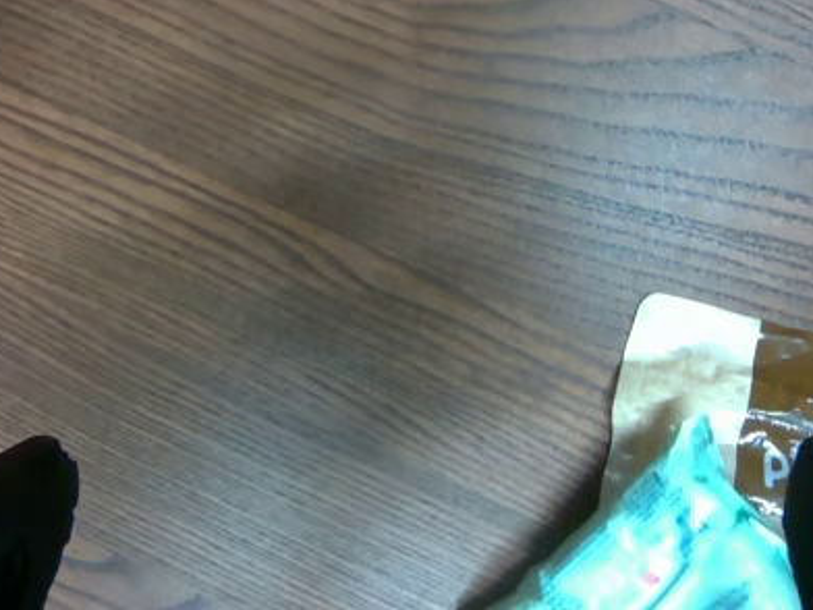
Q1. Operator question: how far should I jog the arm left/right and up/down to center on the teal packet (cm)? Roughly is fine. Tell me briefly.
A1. 9 centimeters to the right and 13 centimeters down.

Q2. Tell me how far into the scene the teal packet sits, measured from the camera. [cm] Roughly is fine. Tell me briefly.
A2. About 23 centimeters from the camera.

